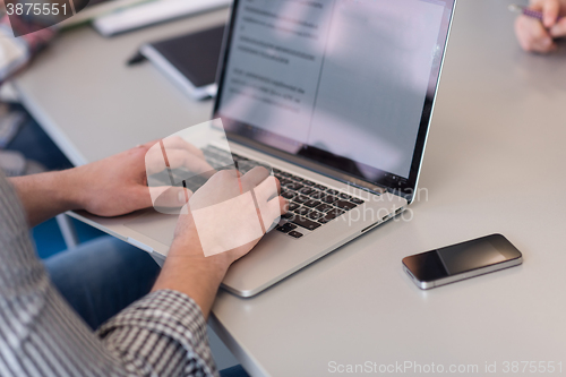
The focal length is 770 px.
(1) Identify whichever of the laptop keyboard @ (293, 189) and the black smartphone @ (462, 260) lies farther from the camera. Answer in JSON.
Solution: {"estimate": "laptop keyboard"}
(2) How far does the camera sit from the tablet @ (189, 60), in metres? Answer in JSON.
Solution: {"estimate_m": 1.205}
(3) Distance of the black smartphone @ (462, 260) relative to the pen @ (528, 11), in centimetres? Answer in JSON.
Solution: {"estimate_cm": 52.2}
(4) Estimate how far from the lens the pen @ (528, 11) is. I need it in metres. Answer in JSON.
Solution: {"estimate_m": 1.122}
